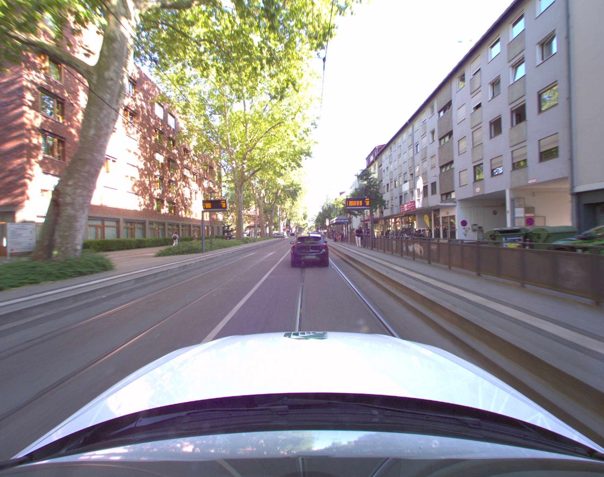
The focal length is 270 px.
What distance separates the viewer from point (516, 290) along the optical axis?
5.32 meters

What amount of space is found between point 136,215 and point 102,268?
24175mm

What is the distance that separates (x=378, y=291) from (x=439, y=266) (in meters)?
3.49

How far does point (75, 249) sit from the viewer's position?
28.0 feet

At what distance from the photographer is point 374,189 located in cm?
3804

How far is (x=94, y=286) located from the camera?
6628 mm

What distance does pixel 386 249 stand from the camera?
50.0ft

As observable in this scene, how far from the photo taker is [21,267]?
768cm

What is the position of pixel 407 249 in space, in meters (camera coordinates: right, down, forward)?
(4.79, 0.46, 12.07)

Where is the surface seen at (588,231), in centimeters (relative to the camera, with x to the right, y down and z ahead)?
(915, -24, 848)

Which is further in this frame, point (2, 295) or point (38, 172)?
point (38, 172)

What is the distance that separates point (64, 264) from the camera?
8127 millimetres

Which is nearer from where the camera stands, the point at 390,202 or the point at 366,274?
the point at 366,274

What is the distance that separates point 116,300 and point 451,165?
27352mm

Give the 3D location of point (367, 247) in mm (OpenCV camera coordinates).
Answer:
(4833, 659, 19550)

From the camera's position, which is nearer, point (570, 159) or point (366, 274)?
point (366, 274)

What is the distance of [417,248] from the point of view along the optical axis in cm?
1105

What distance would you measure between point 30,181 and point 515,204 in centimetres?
3292

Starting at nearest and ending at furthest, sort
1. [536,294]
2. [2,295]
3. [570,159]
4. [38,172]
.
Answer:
[536,294], [2,295], [570,159], [38,172]

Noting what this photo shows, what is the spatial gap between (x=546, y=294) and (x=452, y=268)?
362cm

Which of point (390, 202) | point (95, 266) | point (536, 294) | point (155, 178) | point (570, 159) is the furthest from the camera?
point (390, 202)

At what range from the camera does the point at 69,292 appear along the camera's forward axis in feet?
19.5

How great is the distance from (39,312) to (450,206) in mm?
27902
